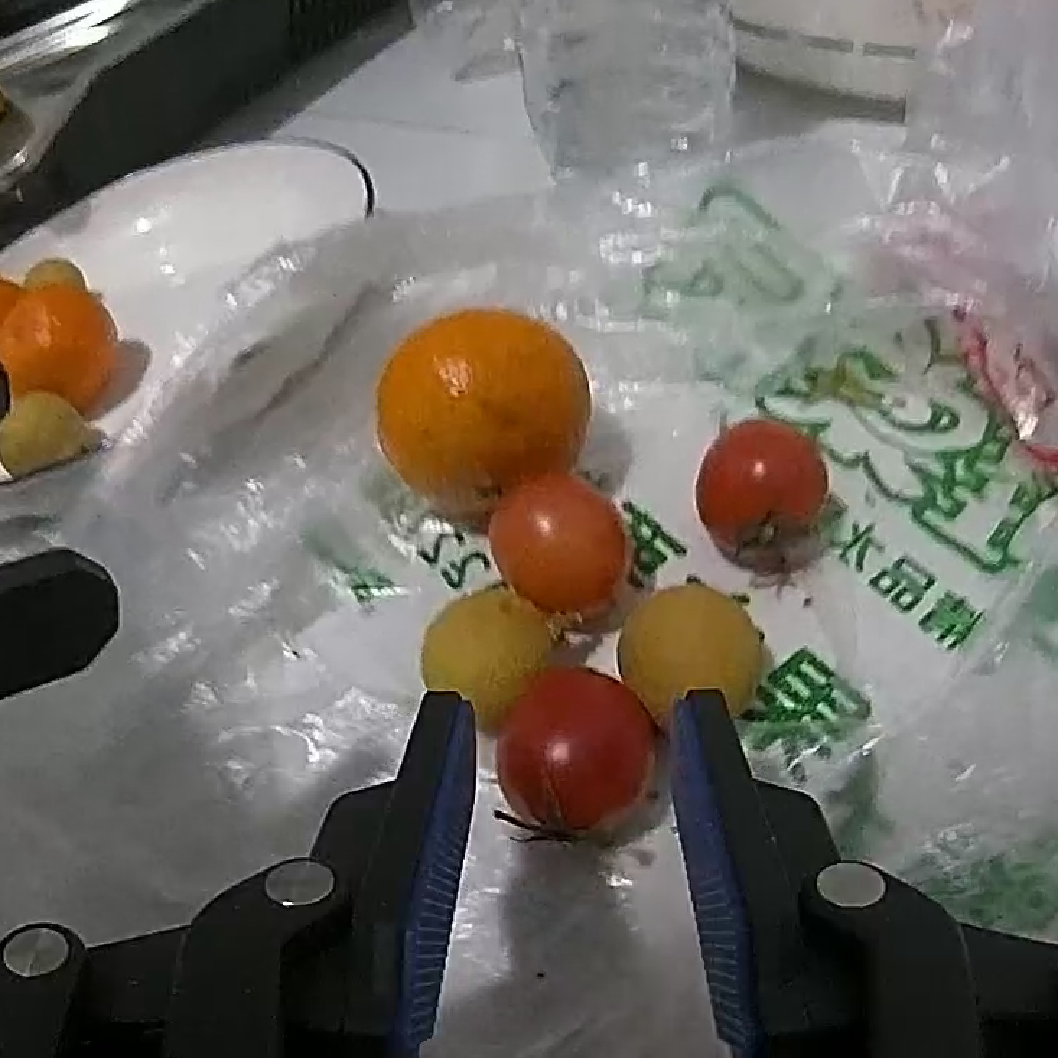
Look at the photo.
> If a line-scan sensor read this frame column by column starting from the left edge, which would it capture first, the red tomato at pixel column 579, row 739 or the cherry tomato at pixel column 764, row 485?
The red tomato
> Would shifting the orange at pixel column 482, row 401 to the left, in the camera's view, reduce its clearance from the round yellow-green fruit at pixel column 683, row 643?
No
> In the camera's image, would moving the orange at pixel column 482, row 401 straight to the right head it toward the cherry tomato at pixel column 764, row 485?
Yes
